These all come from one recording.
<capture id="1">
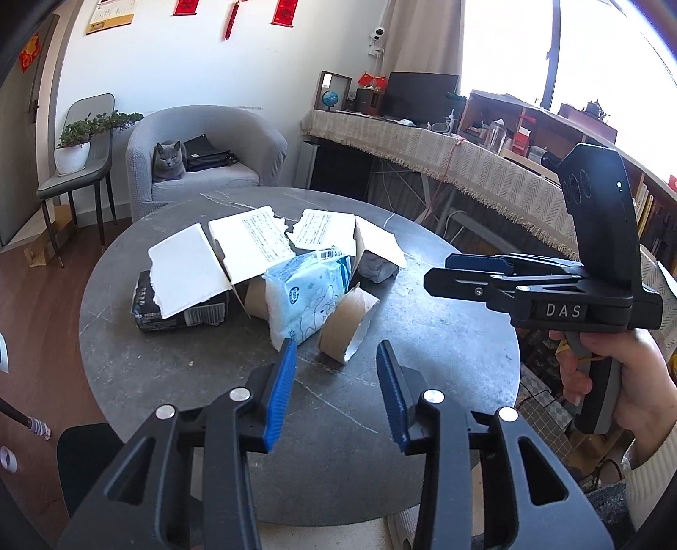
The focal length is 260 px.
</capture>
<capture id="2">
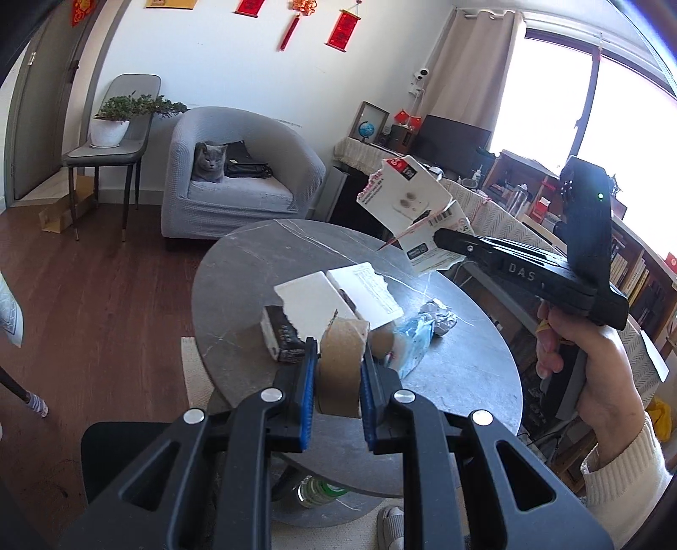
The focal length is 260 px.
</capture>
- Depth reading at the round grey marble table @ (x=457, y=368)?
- 28.4 centimeters.
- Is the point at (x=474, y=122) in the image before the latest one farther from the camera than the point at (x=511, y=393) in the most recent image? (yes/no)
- Yes.
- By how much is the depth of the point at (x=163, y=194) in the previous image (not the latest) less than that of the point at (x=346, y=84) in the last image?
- 55.9 centimeters.
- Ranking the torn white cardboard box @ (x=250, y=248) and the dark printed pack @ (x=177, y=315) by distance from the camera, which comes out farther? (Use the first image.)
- The torn white cardboard box.
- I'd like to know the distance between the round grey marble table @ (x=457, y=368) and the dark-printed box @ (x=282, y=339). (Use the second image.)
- 21.9 centimeters.
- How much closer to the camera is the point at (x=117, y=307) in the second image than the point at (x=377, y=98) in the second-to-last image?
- 80.4 centimeters.
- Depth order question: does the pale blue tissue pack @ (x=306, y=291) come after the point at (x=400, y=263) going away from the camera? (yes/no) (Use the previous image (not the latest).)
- No.
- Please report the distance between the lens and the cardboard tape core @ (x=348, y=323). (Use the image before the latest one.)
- 14.9 centimeters.
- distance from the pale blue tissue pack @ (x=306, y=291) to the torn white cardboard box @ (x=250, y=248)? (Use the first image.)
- 5.6 centimeters.
